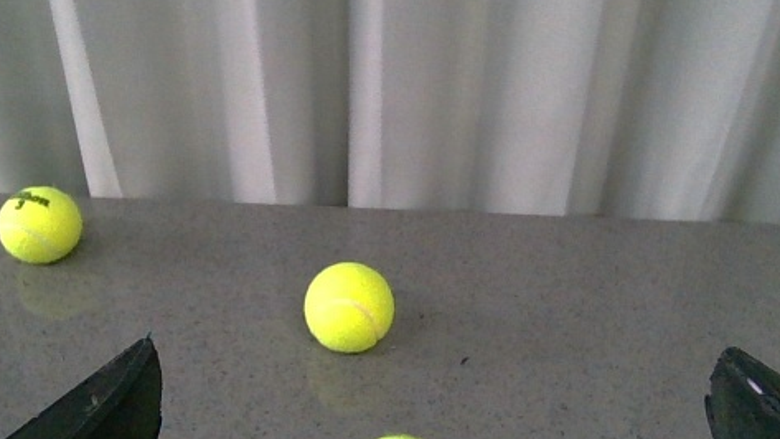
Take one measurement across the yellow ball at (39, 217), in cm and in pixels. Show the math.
Physical span ≈ 6.7 cm
Endpoints: (39, 187), (39, 263)
Apparent span = 263 − 187 = 76 px
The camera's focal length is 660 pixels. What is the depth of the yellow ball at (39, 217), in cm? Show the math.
Depth = focal length × physical span / apparent span = 660 × 6.7 / 76 = 58.2 cm
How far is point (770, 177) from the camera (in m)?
0.72
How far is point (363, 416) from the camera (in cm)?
45.2
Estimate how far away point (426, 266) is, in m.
0.62
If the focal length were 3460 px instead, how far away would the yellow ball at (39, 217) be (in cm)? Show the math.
Depth = focal length × physical span / apparent span = 3460 × 6.7 / 76 = 305.0 cm
